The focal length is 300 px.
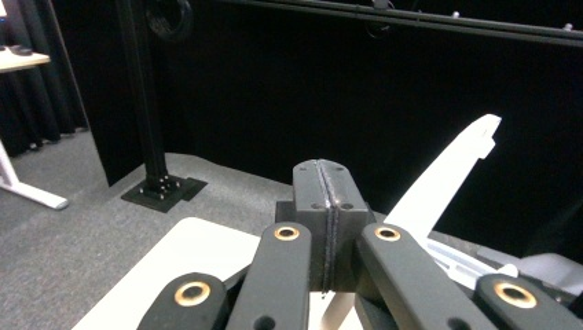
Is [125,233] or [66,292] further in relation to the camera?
[125,233]

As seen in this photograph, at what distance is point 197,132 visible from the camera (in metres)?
1.567

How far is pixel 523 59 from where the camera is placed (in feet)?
2.988

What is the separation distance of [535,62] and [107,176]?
172.0 centimetres

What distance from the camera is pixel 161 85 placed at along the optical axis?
4.904ft

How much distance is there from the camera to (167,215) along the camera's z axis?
1524mm

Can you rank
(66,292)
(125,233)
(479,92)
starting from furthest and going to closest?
(125,233), (66,292), (479,92)

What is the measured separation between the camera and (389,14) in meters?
0.940

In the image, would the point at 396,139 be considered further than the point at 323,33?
Yes

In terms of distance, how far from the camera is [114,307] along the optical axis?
42.5 centimetres

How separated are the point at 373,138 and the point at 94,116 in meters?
1.173

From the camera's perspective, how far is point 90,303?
3.591 feet

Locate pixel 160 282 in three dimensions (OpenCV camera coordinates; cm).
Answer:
(-20.5, 18.6, 46.7)

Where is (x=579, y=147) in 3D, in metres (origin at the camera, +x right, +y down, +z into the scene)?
(0.961, -0.055, 0.982)

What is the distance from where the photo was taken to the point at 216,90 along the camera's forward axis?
1.392 meters

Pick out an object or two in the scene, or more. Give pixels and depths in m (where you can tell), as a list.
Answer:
- raised lid (446, 180)
- base plate (165, 191): 1.634 m

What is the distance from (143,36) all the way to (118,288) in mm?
1091

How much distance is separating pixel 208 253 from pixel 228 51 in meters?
0.993
